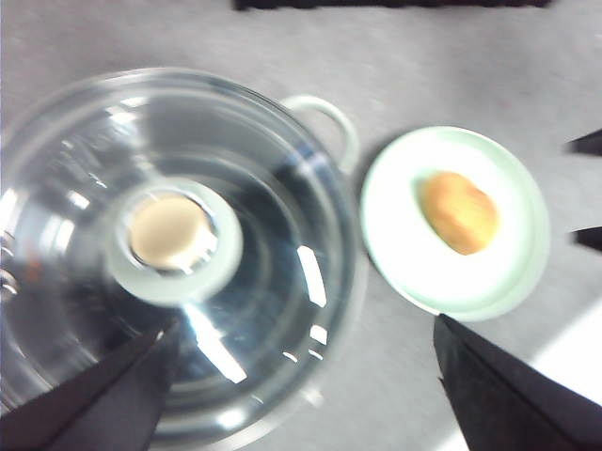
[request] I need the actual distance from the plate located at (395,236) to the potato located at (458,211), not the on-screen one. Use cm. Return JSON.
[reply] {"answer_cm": 6.8}
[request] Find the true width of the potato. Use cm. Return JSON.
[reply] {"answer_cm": 6.2}
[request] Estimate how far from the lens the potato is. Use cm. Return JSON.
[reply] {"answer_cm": 42.5}
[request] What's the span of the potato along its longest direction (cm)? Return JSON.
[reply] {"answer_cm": 9.2}
